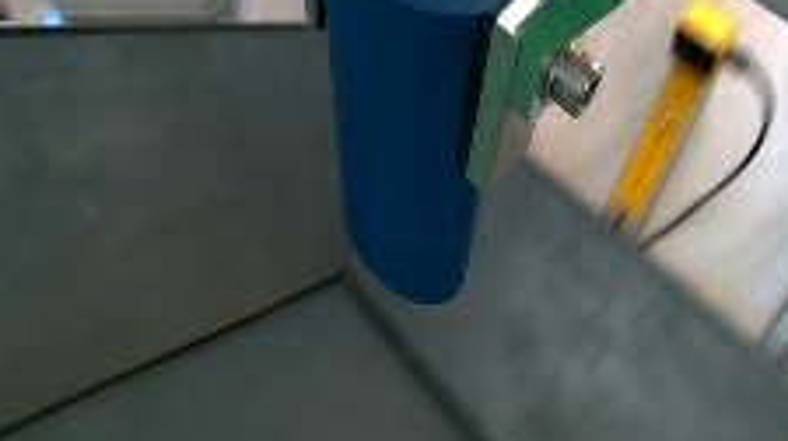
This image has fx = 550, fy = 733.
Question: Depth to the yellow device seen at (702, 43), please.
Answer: approximately 49.2 centimeters

